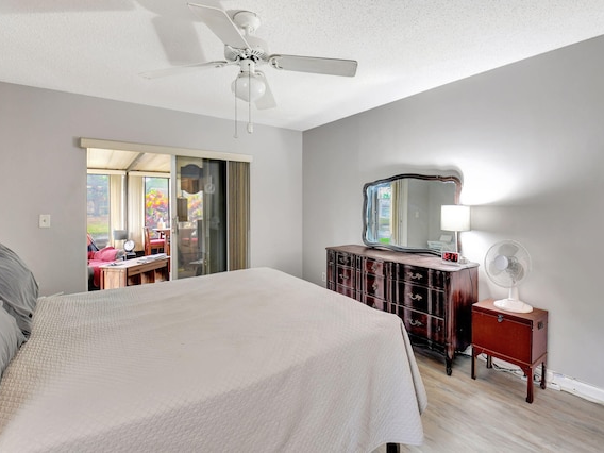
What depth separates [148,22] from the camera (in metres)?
1.92

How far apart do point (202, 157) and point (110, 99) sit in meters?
1.08

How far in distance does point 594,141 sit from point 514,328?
4.45 ft

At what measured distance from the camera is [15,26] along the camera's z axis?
1.98 m

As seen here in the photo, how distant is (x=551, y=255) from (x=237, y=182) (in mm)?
3359

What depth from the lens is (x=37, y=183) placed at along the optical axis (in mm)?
3044

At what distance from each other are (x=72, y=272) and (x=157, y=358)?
267cm

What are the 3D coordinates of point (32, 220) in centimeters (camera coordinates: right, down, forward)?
(-254, -5, 303)

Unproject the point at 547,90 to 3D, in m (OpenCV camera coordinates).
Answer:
(1.78, -0.98, 2.25)

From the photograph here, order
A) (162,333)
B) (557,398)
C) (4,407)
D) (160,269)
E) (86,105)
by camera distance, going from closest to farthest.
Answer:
(4,407), (162,333), (557,398), (86,105), (160,269)

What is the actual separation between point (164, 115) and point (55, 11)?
1823 millimetres

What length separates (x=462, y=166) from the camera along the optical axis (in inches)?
108

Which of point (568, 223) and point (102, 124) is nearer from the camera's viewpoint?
point (568, 223)

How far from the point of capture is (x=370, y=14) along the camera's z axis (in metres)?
1.80

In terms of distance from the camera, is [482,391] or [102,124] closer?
[482,391]

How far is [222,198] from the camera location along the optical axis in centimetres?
414

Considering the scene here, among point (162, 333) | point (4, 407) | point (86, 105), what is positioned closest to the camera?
point (4, 407)

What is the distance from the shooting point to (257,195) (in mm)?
4295

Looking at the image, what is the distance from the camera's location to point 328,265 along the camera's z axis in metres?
3.54

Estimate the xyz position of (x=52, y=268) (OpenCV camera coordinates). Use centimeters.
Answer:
(-242, 41, 312)

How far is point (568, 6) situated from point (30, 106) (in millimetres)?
4199

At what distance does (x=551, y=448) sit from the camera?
5.44ft

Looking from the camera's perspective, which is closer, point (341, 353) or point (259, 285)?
point (341, 353)
